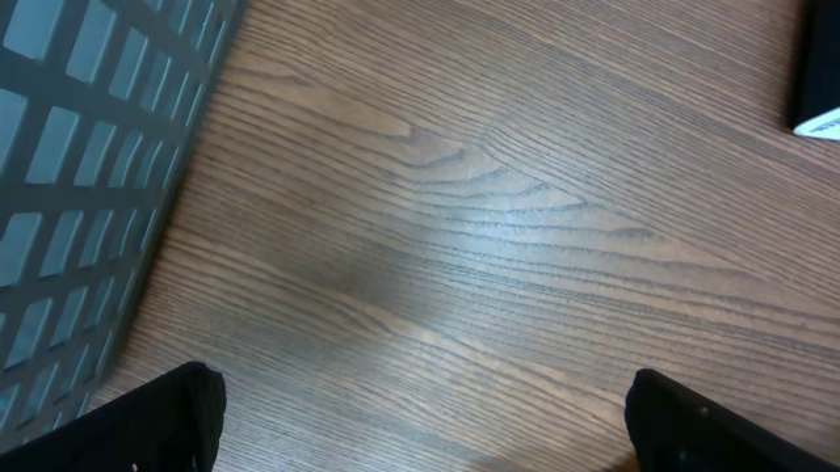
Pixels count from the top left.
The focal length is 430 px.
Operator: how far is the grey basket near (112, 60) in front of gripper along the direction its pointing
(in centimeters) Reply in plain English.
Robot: Approximately 9.1 centimeters.
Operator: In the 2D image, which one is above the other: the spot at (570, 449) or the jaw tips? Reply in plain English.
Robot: In the 2D image, the jaw tips are above the spot at (570, 449).
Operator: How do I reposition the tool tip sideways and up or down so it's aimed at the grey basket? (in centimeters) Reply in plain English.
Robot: 10.9 centimeters to the left and 6.3 centimeters up in the gripper's own frame.
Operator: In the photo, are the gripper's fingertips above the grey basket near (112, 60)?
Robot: No.
